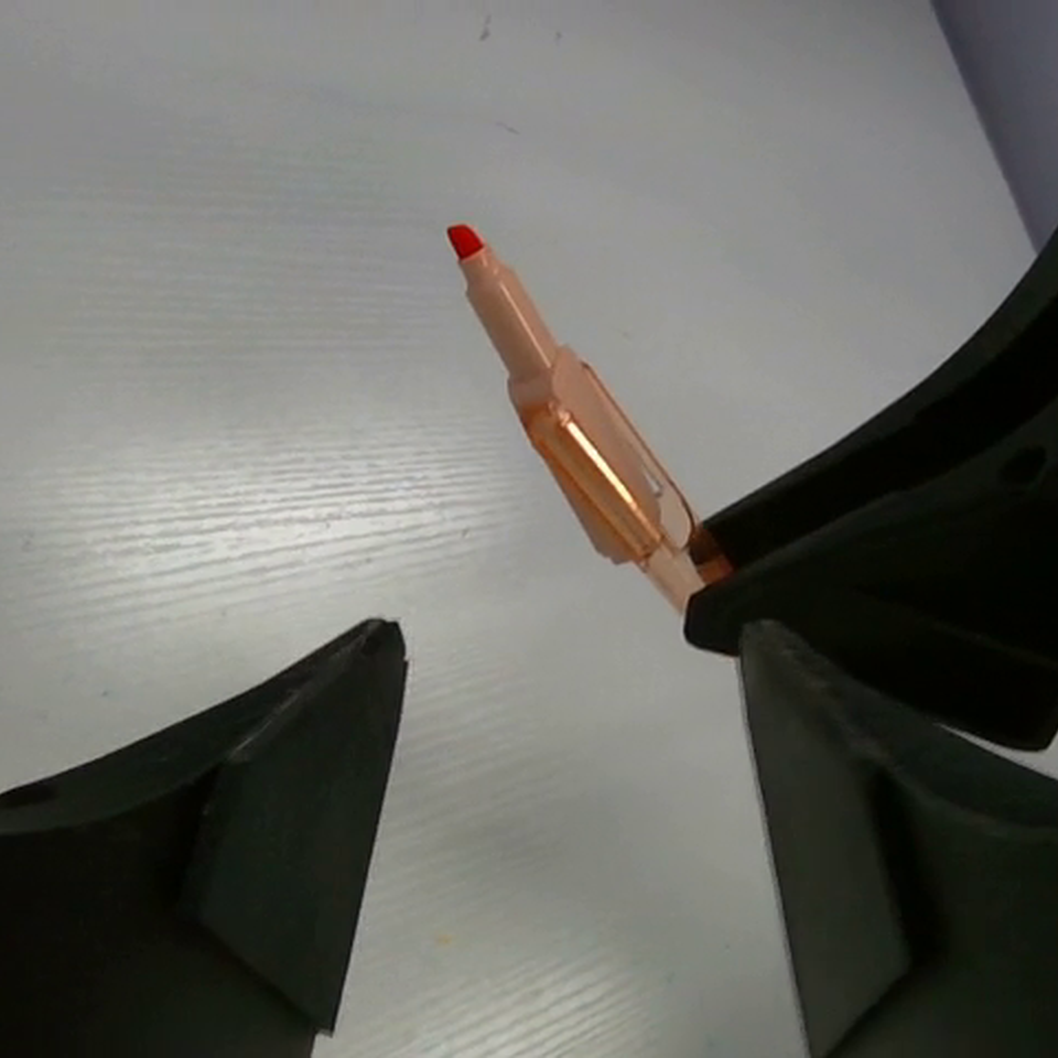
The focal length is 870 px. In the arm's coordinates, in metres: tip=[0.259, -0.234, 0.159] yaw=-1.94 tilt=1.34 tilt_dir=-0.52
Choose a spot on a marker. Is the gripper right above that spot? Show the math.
Marker: pixel (624, 497)
Where the gripper would land: (323, 757)
Error right in the image ≈ 0.018 m
Error up in the image ≈ 0.034 m
Image right, in the arm's axes = (cos(yaw), sin(yaw)) = (cos(-1.94), sin(-1.94)) = (-0.361, -0.933)
Image up, in the arm's axes = (-sin(yaw), cos(yaw)) = (0.933, -0.361)
Move = error right · image right + error up · image up = 0.018 · (-0.361, -0.933) + 0.034 · (0.933, -0.361) = (0.025, -0.029) m
New position = tip + move = (0.259, -0.234) + (0.025, -0.029) = (0.284, -0.263) m
Distance to move = √(0.025² + (-0.029)²) = 0.038 m
Lined up (within 0.02 m)? 0.038 ≥ 0.02, so no
